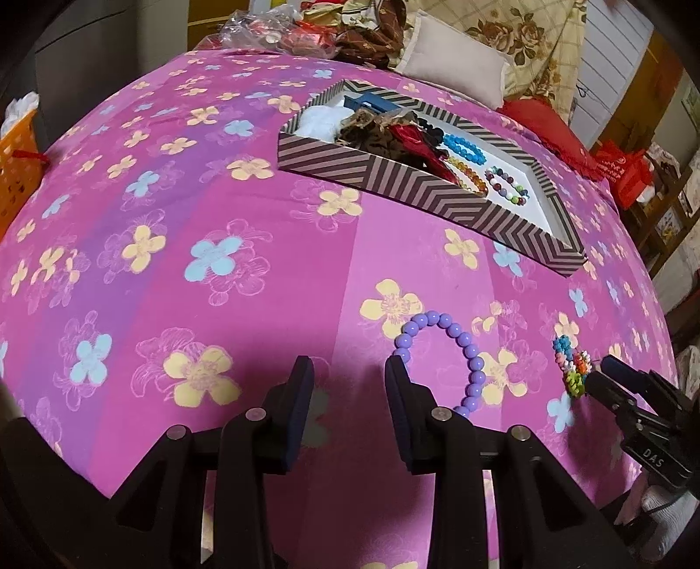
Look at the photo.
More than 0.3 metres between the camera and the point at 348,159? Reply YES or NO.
NO.

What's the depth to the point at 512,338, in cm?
17.6

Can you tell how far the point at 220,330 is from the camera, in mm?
139

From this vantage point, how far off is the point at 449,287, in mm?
187

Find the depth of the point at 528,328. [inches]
7.3

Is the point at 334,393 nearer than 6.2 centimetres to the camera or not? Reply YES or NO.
NO.

